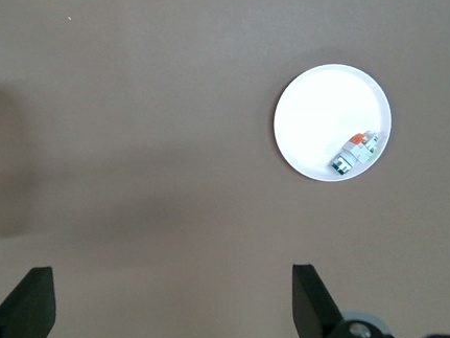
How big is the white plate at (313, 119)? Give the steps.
Real size ≈ 18.6 cm
Edge pixels: (273, 122), (391, 122)
Apparent size = 391 - 273 = 118 px
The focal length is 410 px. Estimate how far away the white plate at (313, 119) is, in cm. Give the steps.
Distance = focal length * real size / apparent size = 410 * 18.6 / 118 = 64.6 cm
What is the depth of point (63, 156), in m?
0.660
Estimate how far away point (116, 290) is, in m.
0.681
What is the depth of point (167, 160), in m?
0.658
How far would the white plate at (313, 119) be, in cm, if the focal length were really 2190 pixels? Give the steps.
Distance = focal length * real size / apparent size = 2190 * 18.6 / 118 = 345.2 cm
